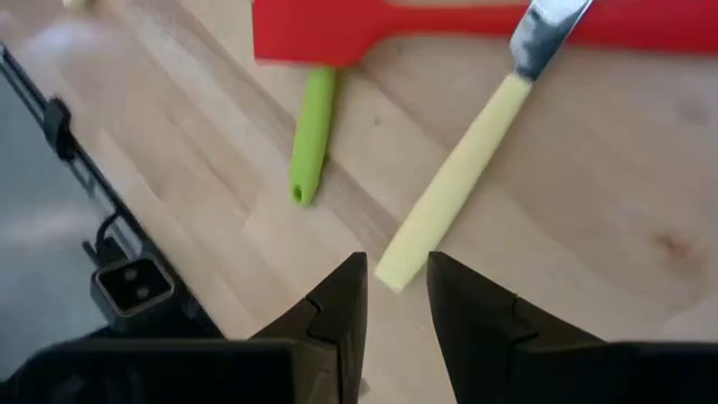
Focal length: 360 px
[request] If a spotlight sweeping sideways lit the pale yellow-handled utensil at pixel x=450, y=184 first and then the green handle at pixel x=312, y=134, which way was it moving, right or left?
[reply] left
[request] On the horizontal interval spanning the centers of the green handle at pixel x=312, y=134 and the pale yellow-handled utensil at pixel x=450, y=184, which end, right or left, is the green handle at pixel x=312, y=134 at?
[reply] left
